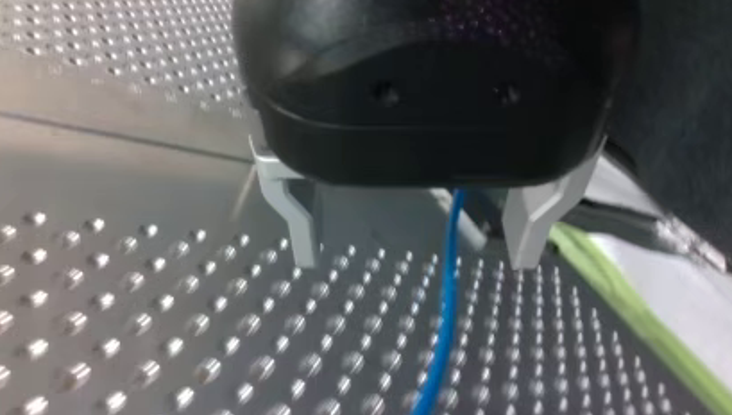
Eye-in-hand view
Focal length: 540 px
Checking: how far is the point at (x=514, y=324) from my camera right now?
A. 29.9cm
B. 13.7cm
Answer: A. 29.9cm
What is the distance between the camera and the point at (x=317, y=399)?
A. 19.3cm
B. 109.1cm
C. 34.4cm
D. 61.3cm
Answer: A. 19.3cm
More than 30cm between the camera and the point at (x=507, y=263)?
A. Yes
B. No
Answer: A. Yes
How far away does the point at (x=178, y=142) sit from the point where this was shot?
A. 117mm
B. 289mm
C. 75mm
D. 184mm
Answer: B. 289mm
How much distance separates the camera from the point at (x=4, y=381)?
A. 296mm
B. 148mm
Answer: B. 148mm
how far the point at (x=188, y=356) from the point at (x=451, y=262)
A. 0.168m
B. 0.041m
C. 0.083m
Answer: A. 0.168m
